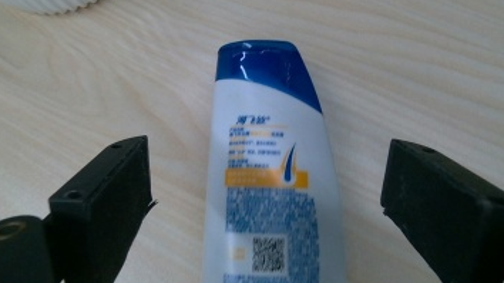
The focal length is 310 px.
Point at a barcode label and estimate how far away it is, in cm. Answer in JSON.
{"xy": [268, 246], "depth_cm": 11.9}
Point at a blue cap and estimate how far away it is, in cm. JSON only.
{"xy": [264, 63], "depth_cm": 14.4}
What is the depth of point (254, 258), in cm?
11.8
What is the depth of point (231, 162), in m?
0.131
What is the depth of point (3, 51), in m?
0.203
